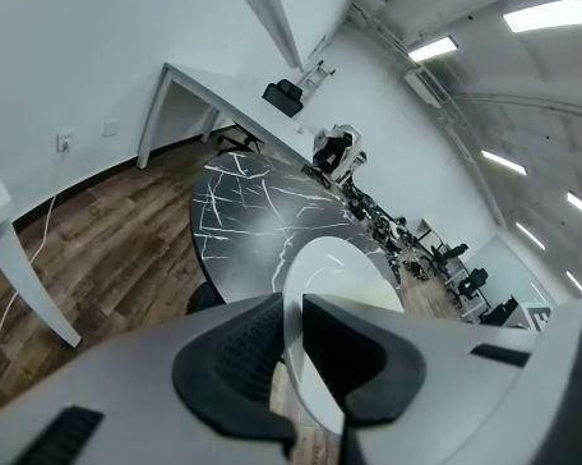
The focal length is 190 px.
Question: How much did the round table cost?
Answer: Can't tell from a photo.

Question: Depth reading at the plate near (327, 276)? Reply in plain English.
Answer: Maybe 14.5 centimetres.

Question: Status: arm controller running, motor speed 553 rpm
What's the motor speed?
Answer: The motor speed is 553 rpm.

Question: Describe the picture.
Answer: A tilted wide-angle view past a black-tipped gripper shows a white plate near a dark round table with white veins, in a white-walled room with a wooden floor, desks and office chairs.

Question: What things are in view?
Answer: Gripper, white plate, round table, desks, chairs, wall outlet, ceiling lights.

